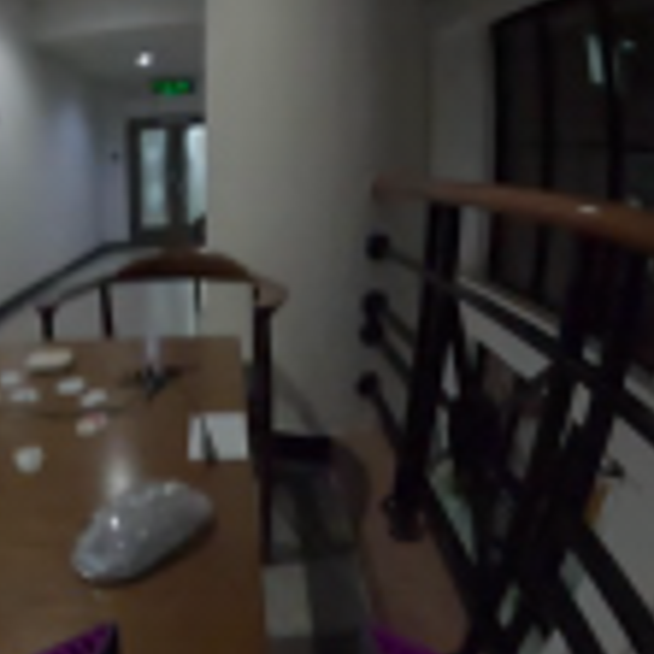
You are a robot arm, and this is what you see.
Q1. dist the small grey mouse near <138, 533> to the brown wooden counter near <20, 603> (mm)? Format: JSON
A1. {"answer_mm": 106}

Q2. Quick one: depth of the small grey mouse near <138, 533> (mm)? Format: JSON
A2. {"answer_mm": 342}

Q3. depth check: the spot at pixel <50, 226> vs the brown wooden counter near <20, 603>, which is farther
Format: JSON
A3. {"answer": "spot at pixel <50, 226>"}

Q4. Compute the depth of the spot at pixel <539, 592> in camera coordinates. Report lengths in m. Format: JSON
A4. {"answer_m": 0.654}

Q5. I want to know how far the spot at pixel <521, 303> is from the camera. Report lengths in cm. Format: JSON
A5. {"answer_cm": 566.2}

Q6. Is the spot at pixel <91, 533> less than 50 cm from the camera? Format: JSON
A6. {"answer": true}

